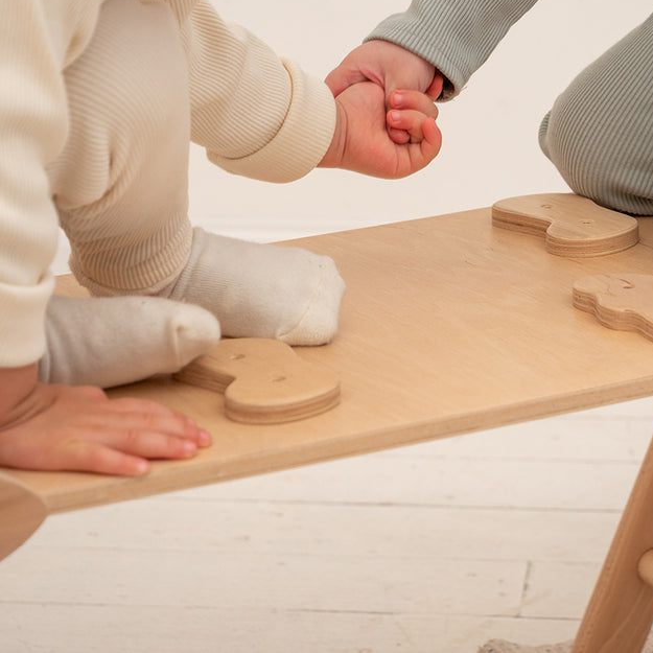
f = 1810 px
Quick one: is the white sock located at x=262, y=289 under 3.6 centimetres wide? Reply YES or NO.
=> NO
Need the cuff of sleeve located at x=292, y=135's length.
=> About 8.1 centimetres
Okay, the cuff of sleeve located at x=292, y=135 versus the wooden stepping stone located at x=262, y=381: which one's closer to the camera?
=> The wooden stepping stone
